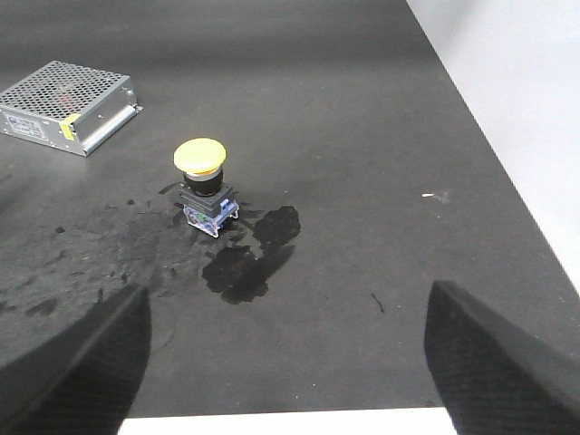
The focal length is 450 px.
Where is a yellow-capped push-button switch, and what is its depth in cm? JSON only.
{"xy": [200, 156], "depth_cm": 33.4}
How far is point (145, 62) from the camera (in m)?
0.604
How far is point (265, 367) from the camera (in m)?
0.295
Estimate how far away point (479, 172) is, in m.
0.427
